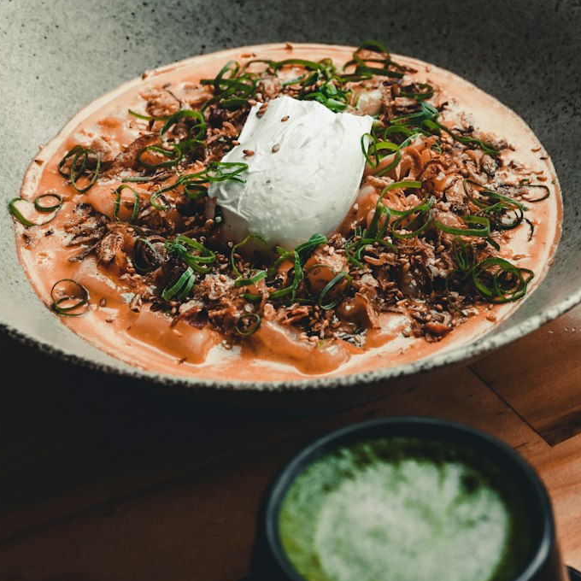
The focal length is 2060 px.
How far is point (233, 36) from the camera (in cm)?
77.9
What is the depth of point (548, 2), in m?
0.74
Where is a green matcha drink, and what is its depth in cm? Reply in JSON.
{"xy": [404, 525], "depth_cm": 49.4}
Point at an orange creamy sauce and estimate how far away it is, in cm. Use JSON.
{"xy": [270, 337], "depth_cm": 63.4}
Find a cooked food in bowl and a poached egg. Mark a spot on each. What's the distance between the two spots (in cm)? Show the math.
Cooked food in bowl: pixel (287, 214), depth ≈ 67.5 cm
Poached egg: pixel (292, 172), depth ≈ 68.1 cm
Difference in the image plane ≈ 1.4 cm
Depth difference = 68.1 − 67.5 = 0.6 cm
Total distance = √(difference in the image plane² + depth difference²) = √(1.4² + 0.6²) = 1.5 cm
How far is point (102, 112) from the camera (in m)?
0.75
